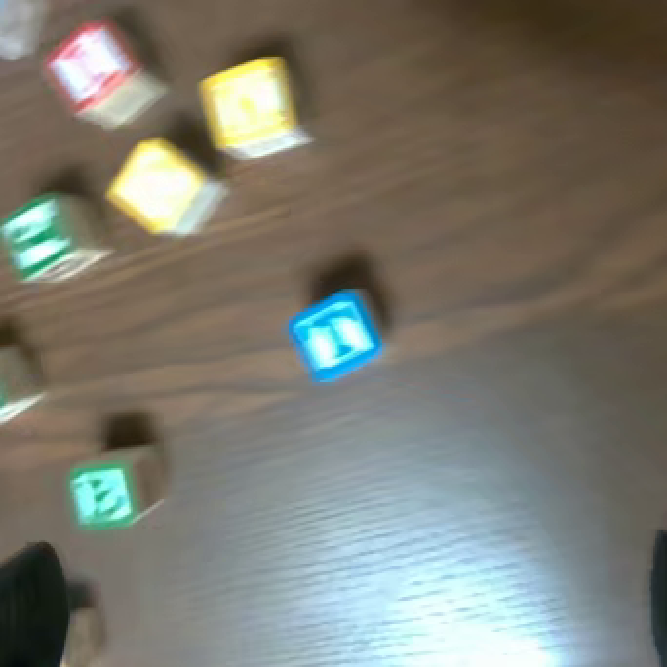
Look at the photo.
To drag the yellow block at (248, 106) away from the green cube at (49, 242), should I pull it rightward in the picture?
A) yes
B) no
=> A)
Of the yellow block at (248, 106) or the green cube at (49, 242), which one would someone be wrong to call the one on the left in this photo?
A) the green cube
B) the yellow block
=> B)
